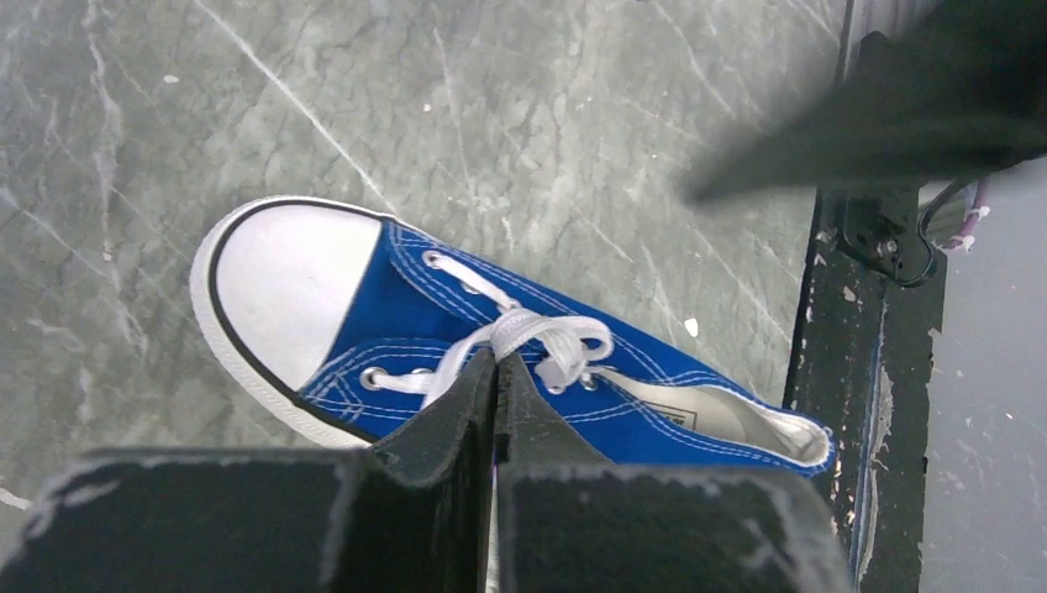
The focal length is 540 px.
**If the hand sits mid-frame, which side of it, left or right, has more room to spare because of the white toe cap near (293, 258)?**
right

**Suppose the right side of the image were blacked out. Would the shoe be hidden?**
no

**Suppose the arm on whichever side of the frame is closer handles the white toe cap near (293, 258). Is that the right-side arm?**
no

